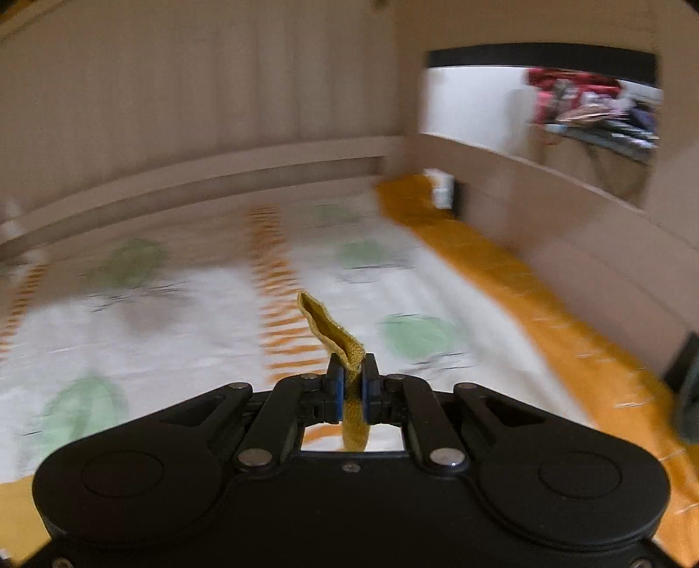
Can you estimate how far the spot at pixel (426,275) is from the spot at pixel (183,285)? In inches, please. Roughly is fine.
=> 21 in
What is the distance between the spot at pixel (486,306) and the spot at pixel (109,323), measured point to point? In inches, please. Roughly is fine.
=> 30 in
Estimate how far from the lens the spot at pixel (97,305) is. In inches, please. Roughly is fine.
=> 24 in
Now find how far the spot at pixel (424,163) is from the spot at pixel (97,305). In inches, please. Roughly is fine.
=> 39 in
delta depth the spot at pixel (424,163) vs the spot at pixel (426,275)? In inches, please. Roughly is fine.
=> 12 in
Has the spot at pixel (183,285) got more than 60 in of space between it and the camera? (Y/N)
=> N
